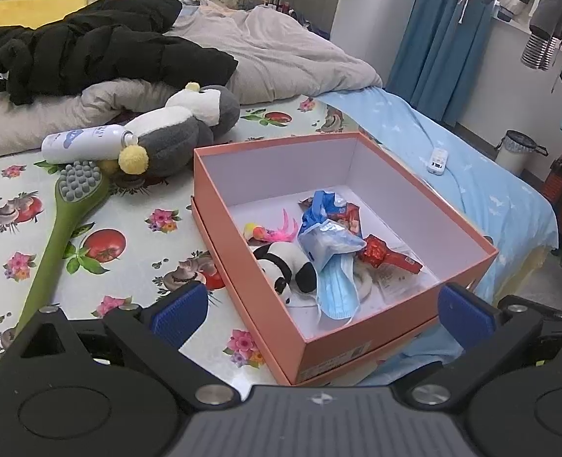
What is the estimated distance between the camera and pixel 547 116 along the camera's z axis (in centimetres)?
186.6

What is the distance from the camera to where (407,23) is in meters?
2.290

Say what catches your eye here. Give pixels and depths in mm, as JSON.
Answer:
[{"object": "black jacket", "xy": [80, 49], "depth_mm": 696}, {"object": "open orange cardboard box", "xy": [349, 343], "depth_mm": 356}, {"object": "bed", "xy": [487, 191], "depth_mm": 777}, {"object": "small plush panda", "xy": [286, 267], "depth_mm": 474}, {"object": "long green brush", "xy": [60, 230], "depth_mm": 488}, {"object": "crinkled blue face mask", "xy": [335, 284], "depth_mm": 480}]

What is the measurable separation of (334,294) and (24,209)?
53.7cm

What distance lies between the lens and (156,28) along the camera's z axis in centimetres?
92.4

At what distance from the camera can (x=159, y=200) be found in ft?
2.005

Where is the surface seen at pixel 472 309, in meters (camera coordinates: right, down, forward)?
(0.060, 0.027, 0.103)

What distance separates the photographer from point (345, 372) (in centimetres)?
40.5

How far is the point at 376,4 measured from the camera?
2.033 metres

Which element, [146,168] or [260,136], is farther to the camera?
[260,136]

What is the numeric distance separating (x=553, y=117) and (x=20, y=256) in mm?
2665

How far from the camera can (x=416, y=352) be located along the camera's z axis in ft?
1.546

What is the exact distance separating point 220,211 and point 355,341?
222mm

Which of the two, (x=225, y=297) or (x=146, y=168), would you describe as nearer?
(x=225, y=297)

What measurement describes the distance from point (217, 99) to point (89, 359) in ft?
2.253

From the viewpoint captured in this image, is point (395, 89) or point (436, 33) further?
point (395, 89)

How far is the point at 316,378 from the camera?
0.375 m

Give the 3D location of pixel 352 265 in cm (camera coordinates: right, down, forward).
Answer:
(9.7, 5.1, 49.6)
